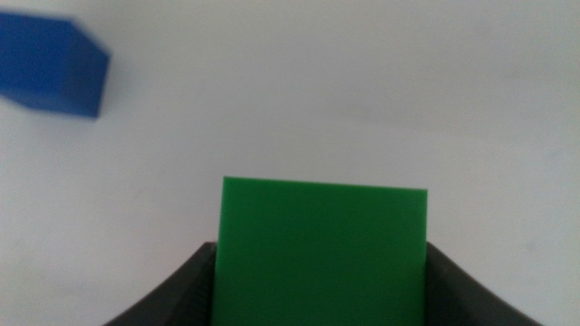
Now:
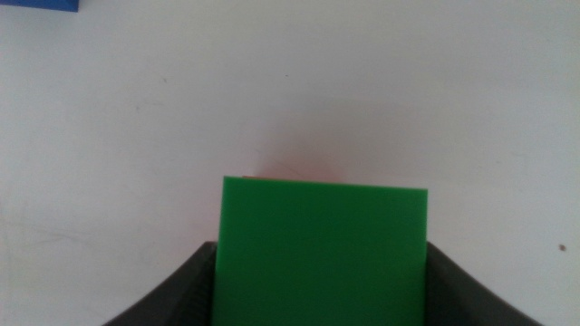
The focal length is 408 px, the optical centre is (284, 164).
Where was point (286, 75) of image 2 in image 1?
hidden
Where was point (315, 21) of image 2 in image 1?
[280, 138]
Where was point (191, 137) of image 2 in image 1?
[173, 229]
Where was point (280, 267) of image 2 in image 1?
moved
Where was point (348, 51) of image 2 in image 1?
[305, 163]
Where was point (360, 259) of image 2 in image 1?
moved
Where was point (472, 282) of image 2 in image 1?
on the gripper
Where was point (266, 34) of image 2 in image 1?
[240, 148]
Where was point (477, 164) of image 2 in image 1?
hidden
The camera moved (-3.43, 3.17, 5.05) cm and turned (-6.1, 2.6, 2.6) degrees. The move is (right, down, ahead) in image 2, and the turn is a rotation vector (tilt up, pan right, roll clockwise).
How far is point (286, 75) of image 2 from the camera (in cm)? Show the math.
Same point in image 1: hidden, so can't triangulate
Estimated depth ≈ 22.0 cm
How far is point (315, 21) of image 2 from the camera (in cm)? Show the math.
Same point in image 1: (280, 138)
Lens distortion: small
Without the rotation = (280, 138) rotated by (6.1, -2.6, -2.6) degrees = (259, 94)
Parallax in y = 94 − 21 = 73 px
Pixels from centre = 94 − 164 = -70 px
Depth = (focal length × move down − pixels from centre × move ahead) ÷ parallax = (408 × 3.17 − (-70) × 5.05) ÷ 73 = (1293.36 − (-353.5)) ÷ 73 = 1646.86 ÷ 73 = 22.6 cm
